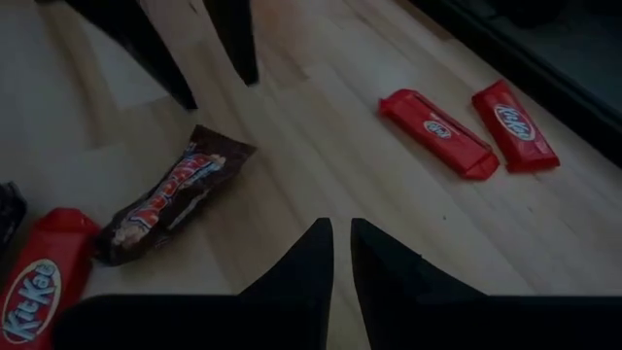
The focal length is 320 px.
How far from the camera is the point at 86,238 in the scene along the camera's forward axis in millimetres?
166

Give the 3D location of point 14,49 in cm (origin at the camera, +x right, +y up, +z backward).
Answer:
(-23.5, 10.0, -24.6)

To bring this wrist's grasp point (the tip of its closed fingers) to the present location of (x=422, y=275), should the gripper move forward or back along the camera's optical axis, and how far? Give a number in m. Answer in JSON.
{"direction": "back", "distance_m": 0.043}

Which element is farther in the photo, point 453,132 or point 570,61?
point 570,61

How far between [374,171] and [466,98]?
112mm

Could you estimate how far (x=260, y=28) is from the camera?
0.28 meters

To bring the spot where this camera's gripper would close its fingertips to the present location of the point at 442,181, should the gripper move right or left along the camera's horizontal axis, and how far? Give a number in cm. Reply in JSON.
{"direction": "right", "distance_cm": 7.5}

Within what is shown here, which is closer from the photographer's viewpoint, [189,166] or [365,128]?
[189,166]

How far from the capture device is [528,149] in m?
0.22

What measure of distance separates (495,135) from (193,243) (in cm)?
21.9

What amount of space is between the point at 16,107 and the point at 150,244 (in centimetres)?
15.9

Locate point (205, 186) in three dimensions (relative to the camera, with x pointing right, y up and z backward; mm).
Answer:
(-61, -5, -176)

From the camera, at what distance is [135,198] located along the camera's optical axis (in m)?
0.19

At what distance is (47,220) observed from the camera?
0.17m

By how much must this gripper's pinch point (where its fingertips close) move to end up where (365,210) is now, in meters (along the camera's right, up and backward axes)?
(0.021, -0.002, -0.085)

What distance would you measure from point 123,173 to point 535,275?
0.829ft

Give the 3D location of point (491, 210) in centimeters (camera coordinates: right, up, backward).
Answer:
(11.3, -2.1, -20.1)

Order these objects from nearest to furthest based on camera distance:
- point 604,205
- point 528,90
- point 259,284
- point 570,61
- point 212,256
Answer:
point 259,284, point 212,256, point 604,205, point 528,90, point 570,61

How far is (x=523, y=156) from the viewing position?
0.705 feet

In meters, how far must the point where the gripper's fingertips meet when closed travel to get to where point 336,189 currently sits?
0.09

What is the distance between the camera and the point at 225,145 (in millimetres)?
194

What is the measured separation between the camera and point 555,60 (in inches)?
65.41

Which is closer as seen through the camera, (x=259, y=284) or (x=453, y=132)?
(x=259, y=284)

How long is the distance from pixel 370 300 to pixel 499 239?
145 millimetres

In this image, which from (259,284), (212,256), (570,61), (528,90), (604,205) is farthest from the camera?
(570,61)

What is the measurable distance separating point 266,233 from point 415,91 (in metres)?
0.15

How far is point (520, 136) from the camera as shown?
223 mm
